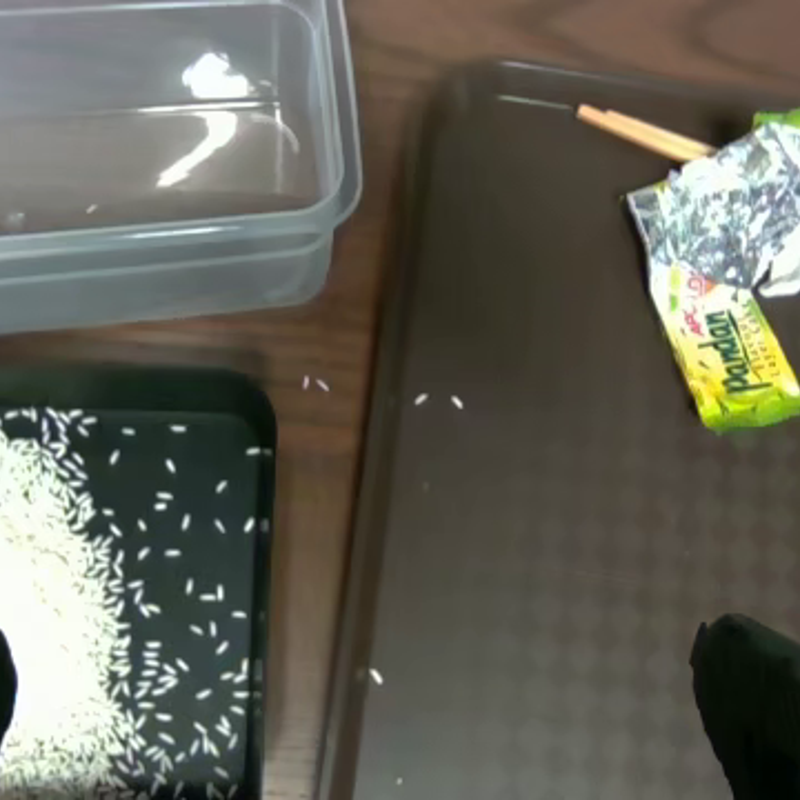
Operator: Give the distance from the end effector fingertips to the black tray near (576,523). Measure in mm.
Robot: About 252 millimeters from the black tray near (576,523).
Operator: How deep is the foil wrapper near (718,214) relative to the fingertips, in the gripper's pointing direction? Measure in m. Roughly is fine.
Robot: I'd say 0.27 meters.
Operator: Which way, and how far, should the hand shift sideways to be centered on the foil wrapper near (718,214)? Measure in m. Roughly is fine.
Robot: Should be 0.17 meters to the right.
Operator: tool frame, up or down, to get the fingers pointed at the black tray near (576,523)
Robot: Move the gripper down.
